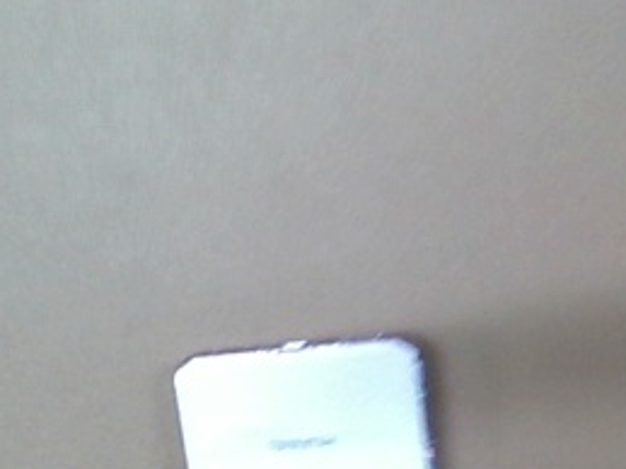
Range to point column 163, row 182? 30.0 centimeters
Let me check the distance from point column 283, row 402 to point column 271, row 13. 11.9 centimeters
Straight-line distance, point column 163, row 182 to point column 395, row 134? 7.3 centimeters
